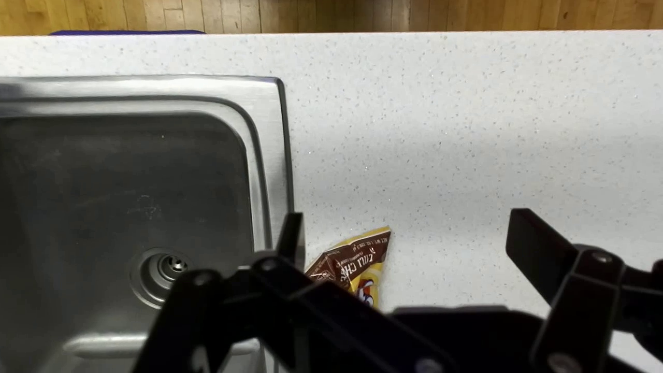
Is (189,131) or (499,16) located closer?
(189,131)

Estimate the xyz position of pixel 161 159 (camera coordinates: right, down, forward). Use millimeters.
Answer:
(-252, -33, 550)

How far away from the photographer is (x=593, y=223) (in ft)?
1.492

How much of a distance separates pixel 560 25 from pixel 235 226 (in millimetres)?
1534

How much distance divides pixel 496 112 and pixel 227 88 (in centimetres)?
28.8

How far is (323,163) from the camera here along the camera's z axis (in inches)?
16.72

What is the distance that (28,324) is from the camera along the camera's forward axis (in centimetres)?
57.0

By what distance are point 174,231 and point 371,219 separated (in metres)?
0.327

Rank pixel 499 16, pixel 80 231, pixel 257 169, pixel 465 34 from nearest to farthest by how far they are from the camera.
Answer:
pixel 465 34 < pixel 257 169 < pixel 80 231 < pixel 499 16

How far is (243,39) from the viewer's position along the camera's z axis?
1.254ft

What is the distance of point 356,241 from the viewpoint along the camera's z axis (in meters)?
0.437

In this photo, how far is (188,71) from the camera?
391mm

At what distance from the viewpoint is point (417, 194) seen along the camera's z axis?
1.440 ft

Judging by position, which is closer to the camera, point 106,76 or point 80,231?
point 106,76

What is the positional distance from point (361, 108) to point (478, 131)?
0.132m

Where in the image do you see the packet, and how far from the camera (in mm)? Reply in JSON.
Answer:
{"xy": [358, 259], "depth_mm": 419}

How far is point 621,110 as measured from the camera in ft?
1.352

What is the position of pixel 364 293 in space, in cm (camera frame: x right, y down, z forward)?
(3.4, 13.1, 44.4)
